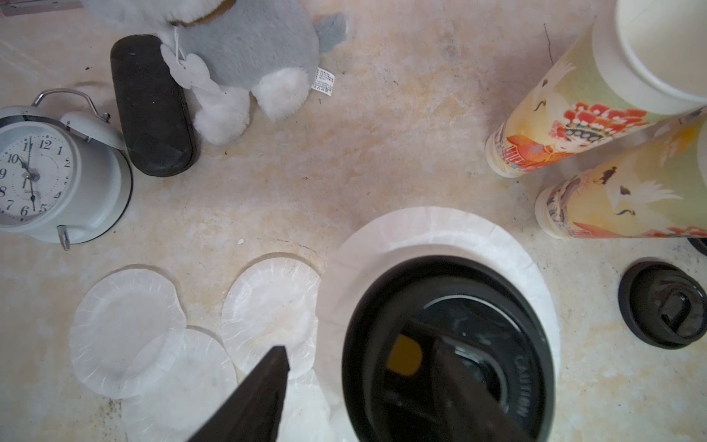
- if the fingers only open to 83 millimeters, is the round paper seen at x=129, y=318 too wide for them?
- Yes.
- To reach the black lid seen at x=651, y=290, does the white twin-bell alarm clock need to go left or right, judging by the image?
- Right.
- I'm trying to figure out the layout here. Is the white twin-bell alarm clock on the left or the right of the grey plush dog in the photo?
- Left.
- To end up at the grey plush dog, should the round paper seen at x=129, y=318 be nudged left or right?
- Right.
- Using the white twin-bell alarm clock as the anchor, which vertical direction in the image is the black lid? Answer up or down.
- Down.
- Compared to the grey plush dog, which way vertically is the black lid in the image, down or up?
- Down.
